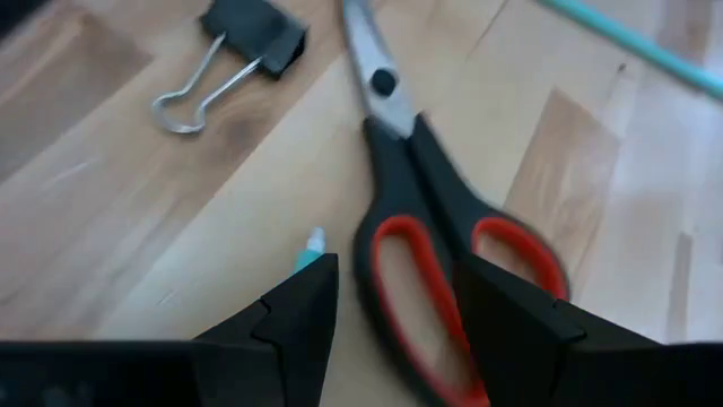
If the photo is rotated 90 degrees clockwise, which ends up farther right: the black clip at (244, 45) or the scissors at (435, 244)?
=> the black clip
Suppose the black clip at (244, 45) stays put and the gripper edges left from the camera's view. Does the gap between them shrink?
=> yes
If you spun the picture half a turn, which of the black clip at (244, 45) or the scissors at (435, 244) would sit lower in the frame?
=> the black clip
Asked to hand over the left-hand one of the two as seen in the picture, which would you give, the black clip at (244, 45) or the scissors at (435, 244)?
=> the black clip
